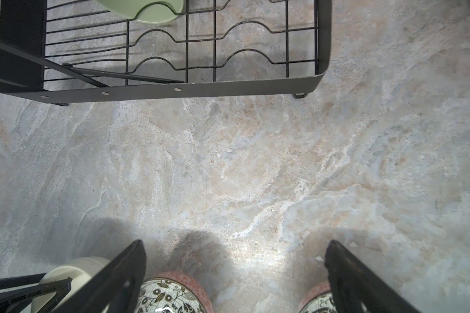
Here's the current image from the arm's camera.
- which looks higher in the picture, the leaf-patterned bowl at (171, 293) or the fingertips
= the fingertips
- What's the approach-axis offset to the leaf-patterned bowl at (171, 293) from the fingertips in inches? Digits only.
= 2.0
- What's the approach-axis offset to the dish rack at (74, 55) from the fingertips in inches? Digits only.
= 11.0
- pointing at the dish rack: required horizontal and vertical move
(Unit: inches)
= 10.7 left; 2.7 up
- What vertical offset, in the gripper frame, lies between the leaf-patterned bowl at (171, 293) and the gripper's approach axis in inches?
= 5.4 down
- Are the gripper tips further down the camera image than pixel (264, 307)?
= no
